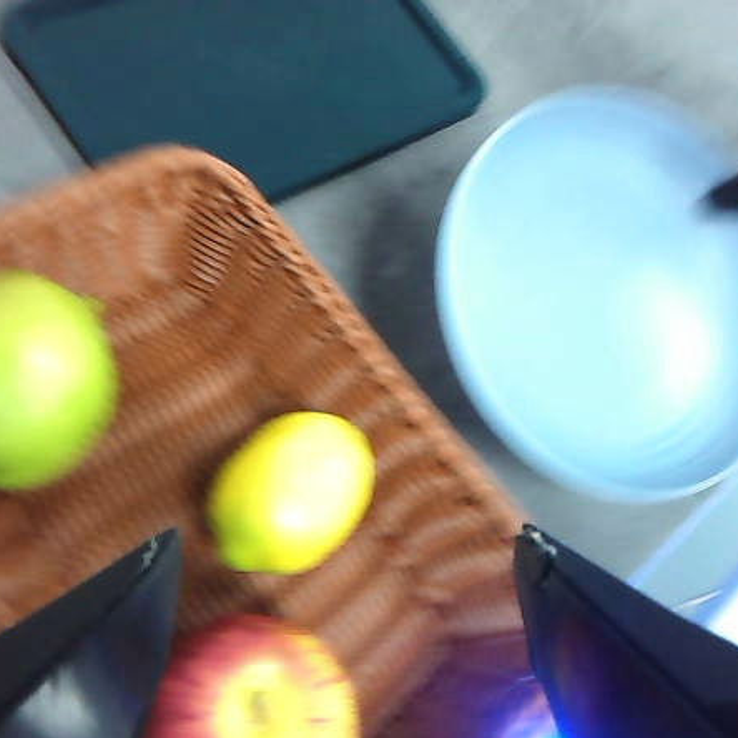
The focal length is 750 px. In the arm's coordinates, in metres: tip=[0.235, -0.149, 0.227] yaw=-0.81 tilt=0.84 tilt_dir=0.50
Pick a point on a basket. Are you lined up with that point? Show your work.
Basket: at (190, 250)
Where the gripper would land if lowered vertically: (236, 654)
Error right in the picture ≈ -0.028 m
Error up in the picture ≈ 0.194 m
Picture right, in the arm's axes = (cos(yaw), sin(yaw)) = (cos(-0.81), sin(-0.81)) = (0.689, -0.724)
Picture up, in the arm's axes = (-sin(yaw), cos(yaw)) = (0.724, 0.689)
Move = error right * picture right + error up * picture up = -0.028 * (0.689, -0.724) + 0.194 * (0.724, 0.689) = (0.121, 0.154) m
Target = tip + move = (0.235, -0.149) + (0.121, 0.154) = (0.356, 0.005) m
Length of the move = sqrt(0.121^2 + 0.154^2) = 0.196 m
Lined up (within 0.02 m)? 0.196 >= 0.02, so no
